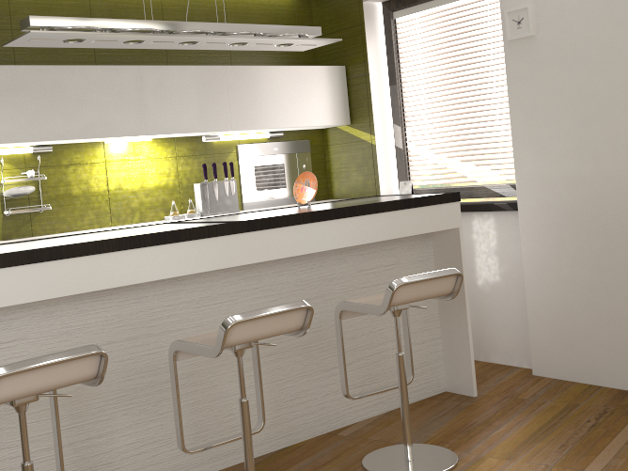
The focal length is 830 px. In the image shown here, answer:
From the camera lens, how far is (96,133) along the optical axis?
4.82m

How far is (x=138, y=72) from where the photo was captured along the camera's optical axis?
4.99m

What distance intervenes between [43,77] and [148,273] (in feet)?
5.95

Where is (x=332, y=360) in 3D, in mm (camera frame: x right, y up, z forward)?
(91, -635, 4304)

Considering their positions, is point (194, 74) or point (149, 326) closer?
point (149, 326)

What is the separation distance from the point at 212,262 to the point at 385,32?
299cm

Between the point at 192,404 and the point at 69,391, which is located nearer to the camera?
the point at 69,391

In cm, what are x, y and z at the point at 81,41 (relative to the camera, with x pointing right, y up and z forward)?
(-102, 85, 358)

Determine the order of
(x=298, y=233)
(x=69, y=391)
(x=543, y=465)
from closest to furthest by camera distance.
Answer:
(x=69, y=391) → (x=543, y=465) → (x=298, y=233)

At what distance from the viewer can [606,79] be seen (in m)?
4.42

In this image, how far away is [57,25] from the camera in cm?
343

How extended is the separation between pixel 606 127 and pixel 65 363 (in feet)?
10.3

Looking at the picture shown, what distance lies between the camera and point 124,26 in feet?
11.9

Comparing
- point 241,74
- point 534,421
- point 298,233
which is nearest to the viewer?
point 298,233

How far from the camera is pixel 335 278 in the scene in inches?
170

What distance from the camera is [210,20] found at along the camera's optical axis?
5.71 metres

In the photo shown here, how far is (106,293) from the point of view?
3.50m

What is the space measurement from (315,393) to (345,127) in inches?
99.2

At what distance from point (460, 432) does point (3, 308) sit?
2216 millimetres

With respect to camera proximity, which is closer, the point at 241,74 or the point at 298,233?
the point at 298,233

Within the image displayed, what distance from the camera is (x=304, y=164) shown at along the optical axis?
6238 millimetres

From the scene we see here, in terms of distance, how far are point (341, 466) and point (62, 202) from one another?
241cm

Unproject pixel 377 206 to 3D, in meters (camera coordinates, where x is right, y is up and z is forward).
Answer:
(0.32, 0.15, 4.22)
